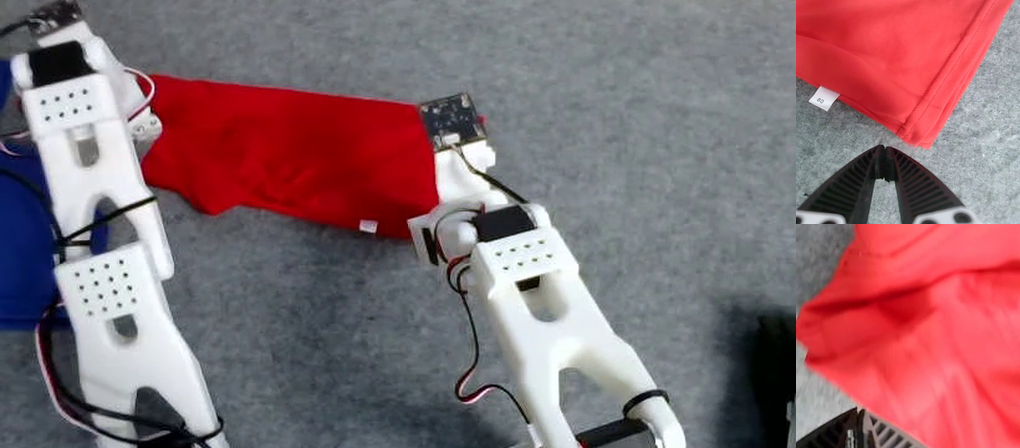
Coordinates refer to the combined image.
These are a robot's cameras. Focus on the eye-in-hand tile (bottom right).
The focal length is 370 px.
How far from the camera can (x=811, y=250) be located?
14.9 cm

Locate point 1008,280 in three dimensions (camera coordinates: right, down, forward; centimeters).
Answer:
(3.9, -2.1, 15.3)

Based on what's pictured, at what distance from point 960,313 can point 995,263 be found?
0.91 inches

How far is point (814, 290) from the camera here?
15.2 cm

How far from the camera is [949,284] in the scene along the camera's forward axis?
150 millimetres

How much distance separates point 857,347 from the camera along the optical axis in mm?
142

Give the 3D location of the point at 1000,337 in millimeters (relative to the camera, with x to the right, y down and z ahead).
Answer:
(38, 1, 160)

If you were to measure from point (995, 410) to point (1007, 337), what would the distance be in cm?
3.4

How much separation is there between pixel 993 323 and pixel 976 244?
0.108 ft

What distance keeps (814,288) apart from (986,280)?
69 mm

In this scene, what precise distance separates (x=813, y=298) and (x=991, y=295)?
0.233 feet

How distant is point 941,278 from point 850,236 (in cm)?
4.1

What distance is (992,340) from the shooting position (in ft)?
0.527

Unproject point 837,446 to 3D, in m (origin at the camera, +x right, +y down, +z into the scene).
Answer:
(-0.020, 0.032, 0.105)

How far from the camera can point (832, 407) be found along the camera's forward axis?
0.525ft

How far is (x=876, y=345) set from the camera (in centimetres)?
14.2

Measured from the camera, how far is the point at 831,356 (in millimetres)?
141

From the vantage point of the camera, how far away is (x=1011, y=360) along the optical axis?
0.166 metres
